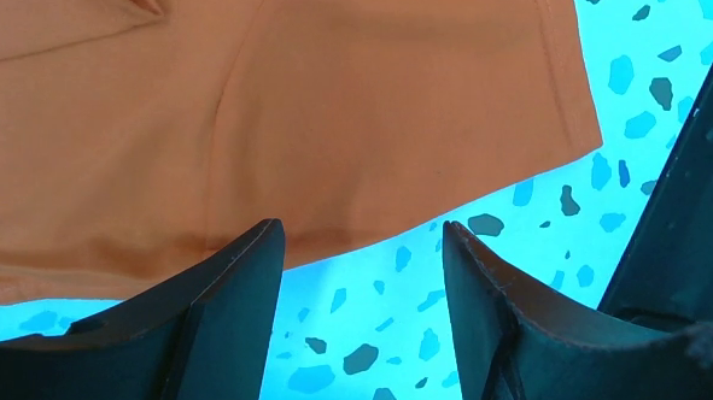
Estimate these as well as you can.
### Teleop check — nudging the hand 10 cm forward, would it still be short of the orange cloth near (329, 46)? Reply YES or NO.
NO

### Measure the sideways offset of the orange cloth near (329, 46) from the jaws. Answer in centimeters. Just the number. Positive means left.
+1.6

